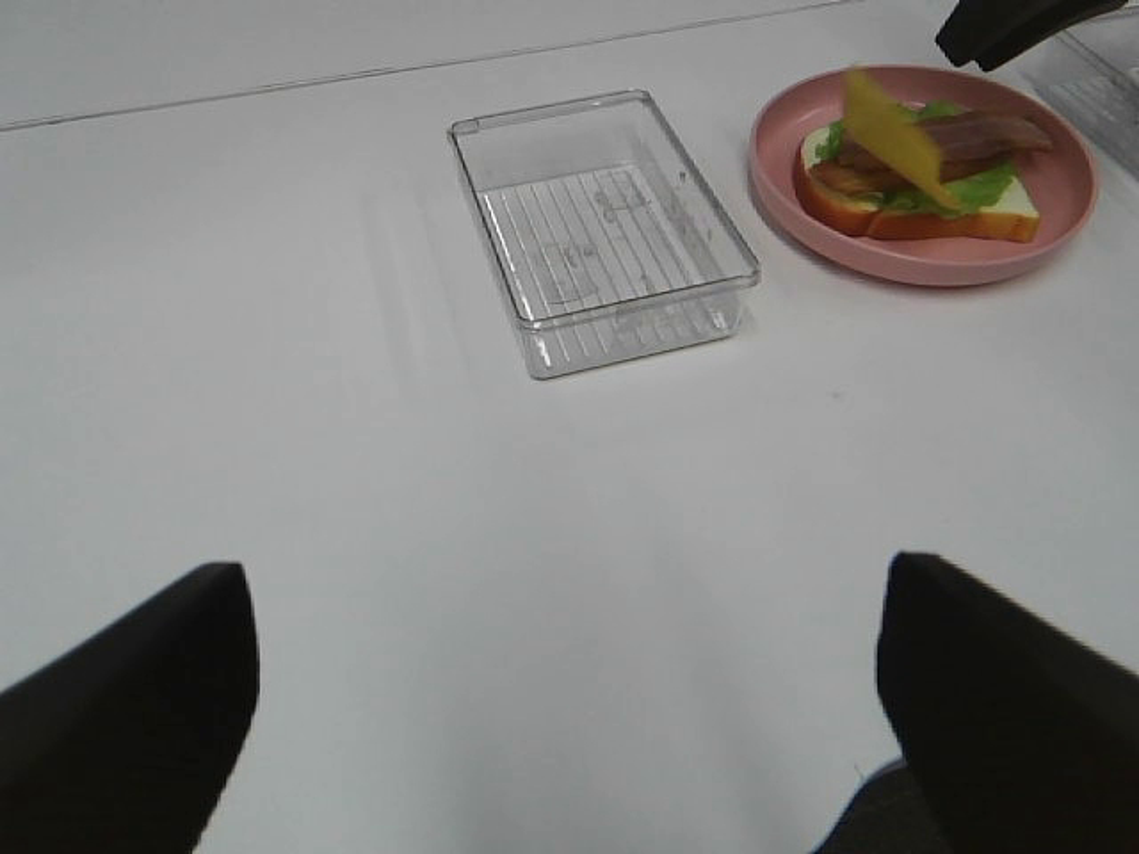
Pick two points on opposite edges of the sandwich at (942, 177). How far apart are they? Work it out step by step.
True size ~ 14.3 cm
Opposite edges: (805, 139), (1033, 203)
Size in the image = sqrt((1033 - 805)**2 + (203 - 139)**2) = 237 px
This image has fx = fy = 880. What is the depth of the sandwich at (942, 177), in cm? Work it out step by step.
Depth = focal length * true size / size in the image = 880 * 14.3 / 237 = 53.1 cm
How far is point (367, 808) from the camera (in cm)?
33.4
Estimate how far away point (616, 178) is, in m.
0.593
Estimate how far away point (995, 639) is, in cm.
9.4
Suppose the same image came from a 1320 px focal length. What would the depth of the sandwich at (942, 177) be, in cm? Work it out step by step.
Depth = focal length * true size / size in the image = 1320 * 14.3 / 237 = 79.6 cm
